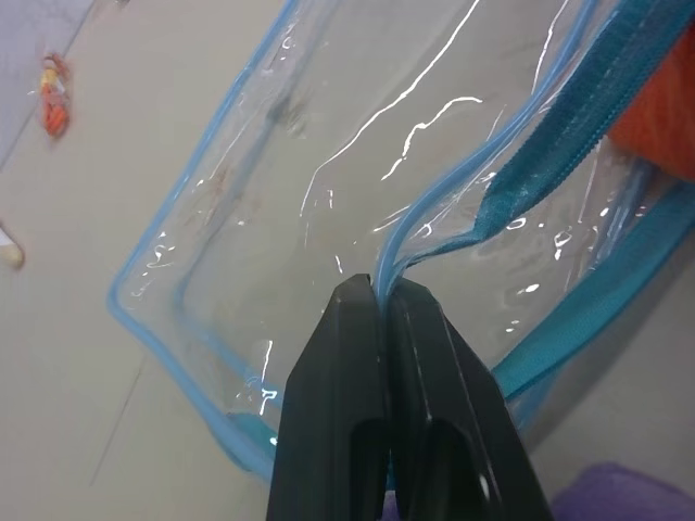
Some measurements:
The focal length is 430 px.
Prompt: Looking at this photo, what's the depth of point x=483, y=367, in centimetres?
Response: 6.8

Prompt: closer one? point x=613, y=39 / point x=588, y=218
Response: point x=613, y=39

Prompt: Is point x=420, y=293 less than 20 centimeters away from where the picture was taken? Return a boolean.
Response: true

